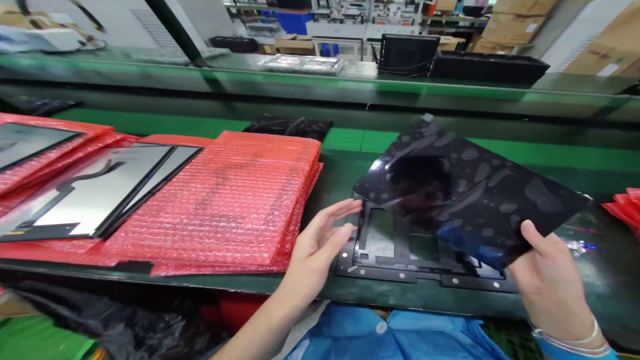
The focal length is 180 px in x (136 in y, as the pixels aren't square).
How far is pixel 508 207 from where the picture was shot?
17.4 cm

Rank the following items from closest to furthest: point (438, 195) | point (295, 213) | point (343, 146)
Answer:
point (438, 195) < point (295, 213) < point (343, 146)

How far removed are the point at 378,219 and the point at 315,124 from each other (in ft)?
1.367

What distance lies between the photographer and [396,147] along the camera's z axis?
21.9cm

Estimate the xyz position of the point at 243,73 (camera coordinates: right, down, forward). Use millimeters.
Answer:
(-350, -672, 989)

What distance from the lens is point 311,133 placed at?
54.1 centimetres

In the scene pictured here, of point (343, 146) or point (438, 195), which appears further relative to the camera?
point (343, 146)

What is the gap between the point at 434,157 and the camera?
20.2 centimetres

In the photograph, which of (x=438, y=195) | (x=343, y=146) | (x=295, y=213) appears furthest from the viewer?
(x=343, y=146)

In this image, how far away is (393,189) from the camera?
22.9cm

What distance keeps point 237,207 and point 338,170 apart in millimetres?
217

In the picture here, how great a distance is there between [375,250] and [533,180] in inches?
10.22

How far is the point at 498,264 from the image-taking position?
183 millimetres

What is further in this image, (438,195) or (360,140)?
(360,140)

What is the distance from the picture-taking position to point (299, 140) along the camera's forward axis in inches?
14.98

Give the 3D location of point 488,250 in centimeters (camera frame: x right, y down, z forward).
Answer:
(20.9, 11.8, 18.8)

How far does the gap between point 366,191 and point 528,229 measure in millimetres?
200

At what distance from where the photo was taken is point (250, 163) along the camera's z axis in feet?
1.142

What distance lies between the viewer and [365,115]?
60.5 cm

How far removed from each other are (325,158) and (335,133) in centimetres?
14.5

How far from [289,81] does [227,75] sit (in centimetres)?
34.0

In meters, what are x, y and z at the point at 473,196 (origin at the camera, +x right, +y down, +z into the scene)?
(0.187, 0.028, 0.189)
